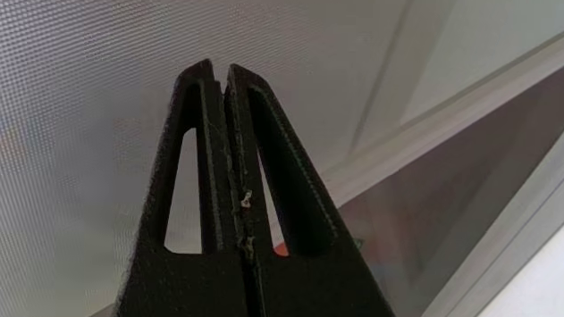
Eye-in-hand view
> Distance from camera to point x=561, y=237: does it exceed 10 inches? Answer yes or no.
Yes
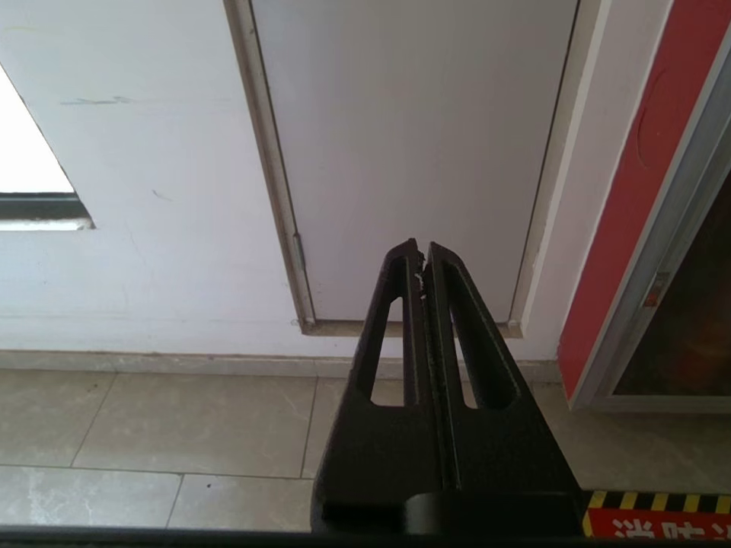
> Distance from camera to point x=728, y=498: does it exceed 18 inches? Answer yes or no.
Yes
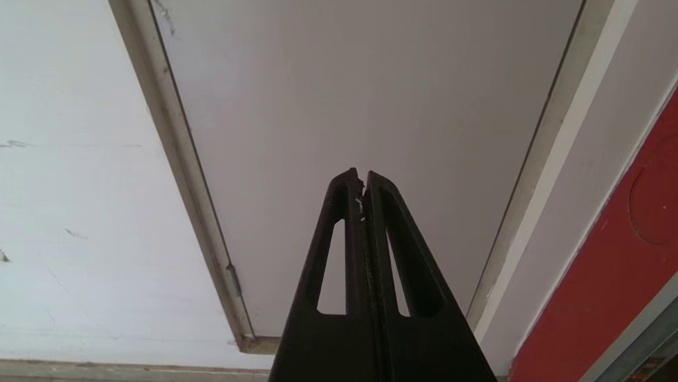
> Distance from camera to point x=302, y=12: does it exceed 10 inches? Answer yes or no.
Yes
